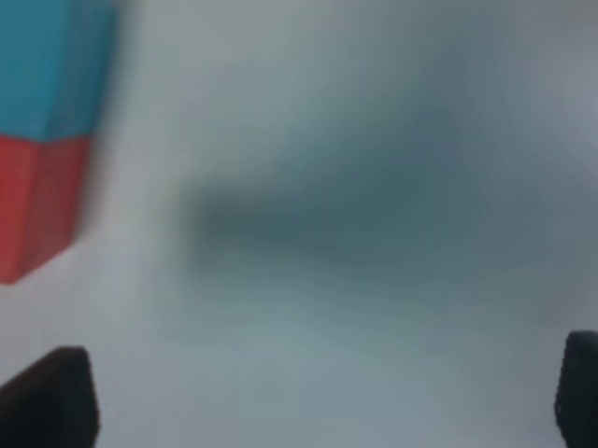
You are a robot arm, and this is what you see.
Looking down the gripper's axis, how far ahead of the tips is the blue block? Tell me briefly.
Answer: 0.061 metres in the pointing direction.
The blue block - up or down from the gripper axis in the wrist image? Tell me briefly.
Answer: Shift up.
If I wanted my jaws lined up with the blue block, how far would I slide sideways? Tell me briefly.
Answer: For the blue block: 0.067 metres left.
